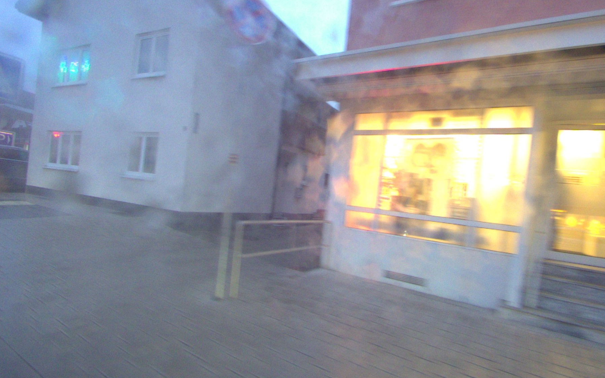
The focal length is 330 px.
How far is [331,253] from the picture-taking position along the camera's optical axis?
20.3 feet

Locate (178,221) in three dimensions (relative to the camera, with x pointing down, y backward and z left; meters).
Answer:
(0.82, -8.53, 3.16)

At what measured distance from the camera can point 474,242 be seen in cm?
487

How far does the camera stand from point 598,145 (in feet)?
21.7

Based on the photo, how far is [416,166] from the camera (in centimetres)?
552

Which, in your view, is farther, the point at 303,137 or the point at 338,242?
the point at 303,137

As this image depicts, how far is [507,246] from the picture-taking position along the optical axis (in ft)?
15.3

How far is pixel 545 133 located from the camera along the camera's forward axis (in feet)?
17.1

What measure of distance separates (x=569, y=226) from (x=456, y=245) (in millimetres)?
3336

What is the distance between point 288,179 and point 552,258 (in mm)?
9552

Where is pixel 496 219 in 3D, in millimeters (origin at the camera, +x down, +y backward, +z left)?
(427, -4758, -2823)

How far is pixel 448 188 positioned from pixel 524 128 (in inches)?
50.9

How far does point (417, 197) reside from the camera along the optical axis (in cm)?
544

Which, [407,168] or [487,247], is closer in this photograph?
[487,247]

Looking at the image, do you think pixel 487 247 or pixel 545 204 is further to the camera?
pixel 545 204

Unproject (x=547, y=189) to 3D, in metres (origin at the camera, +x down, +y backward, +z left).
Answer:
(0.00, -5.28, -3.96)

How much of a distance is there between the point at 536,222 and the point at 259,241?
6359 mm

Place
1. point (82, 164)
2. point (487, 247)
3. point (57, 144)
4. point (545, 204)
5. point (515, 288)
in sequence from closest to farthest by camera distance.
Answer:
point (515, 288) < point (487, 247) < point (545, 204) < point (82, 164) < point (57, 144)

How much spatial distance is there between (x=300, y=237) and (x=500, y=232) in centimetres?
702

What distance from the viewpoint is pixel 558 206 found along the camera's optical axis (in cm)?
521

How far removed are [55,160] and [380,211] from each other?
40.2 feet

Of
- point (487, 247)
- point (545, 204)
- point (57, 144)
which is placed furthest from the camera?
point (57, 144)

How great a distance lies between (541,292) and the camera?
4518 mm
